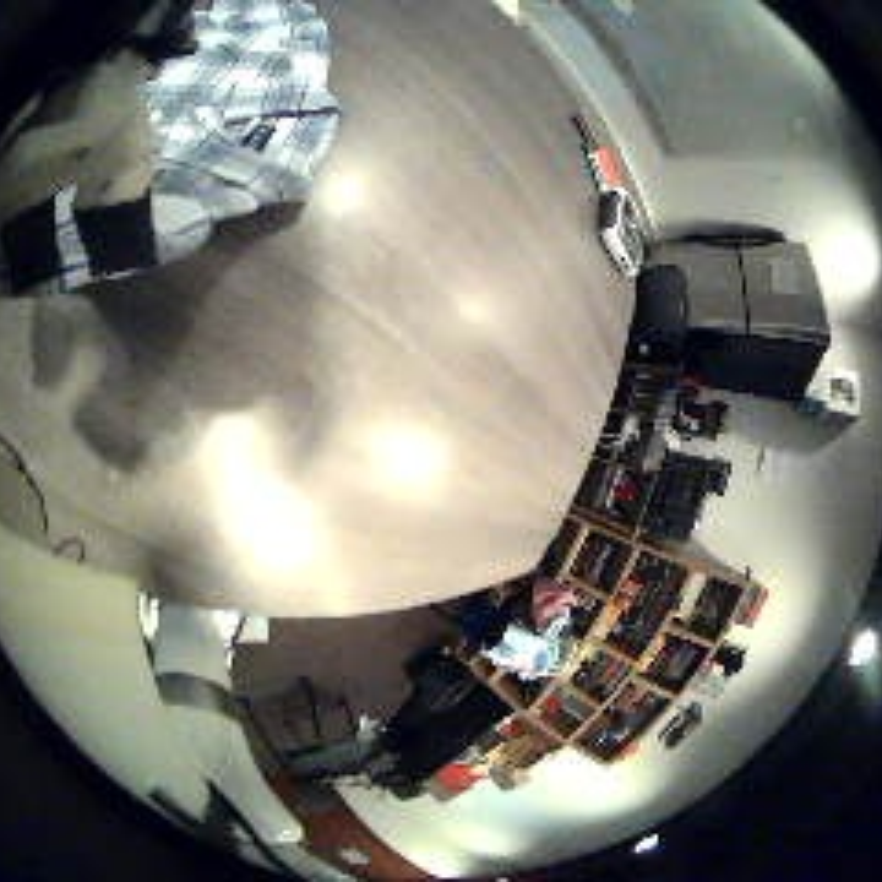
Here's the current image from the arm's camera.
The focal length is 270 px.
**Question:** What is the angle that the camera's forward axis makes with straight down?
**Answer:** Roughly 41°.

